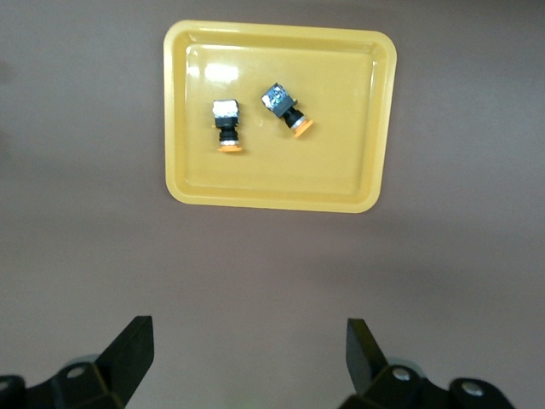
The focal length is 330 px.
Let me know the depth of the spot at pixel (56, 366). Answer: Approx. 0.624 m.
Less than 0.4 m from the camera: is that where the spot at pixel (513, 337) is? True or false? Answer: False.
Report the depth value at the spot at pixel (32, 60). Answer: Approx. 0.499 m.
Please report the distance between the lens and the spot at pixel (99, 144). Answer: Approx. 0.528 m.
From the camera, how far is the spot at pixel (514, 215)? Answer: Approx. 0.549 m.
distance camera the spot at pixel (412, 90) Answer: Approx. 0.505 m.
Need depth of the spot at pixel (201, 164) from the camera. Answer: Approx. 0.536 m.
